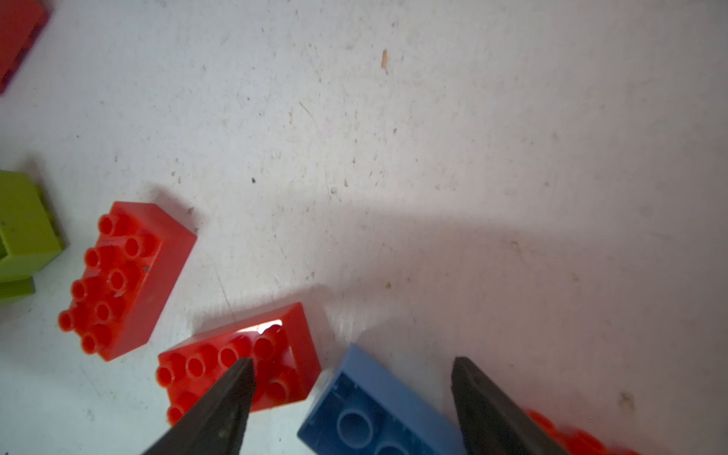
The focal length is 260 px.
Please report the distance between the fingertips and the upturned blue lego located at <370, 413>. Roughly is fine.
Roughly 15 millimetres.
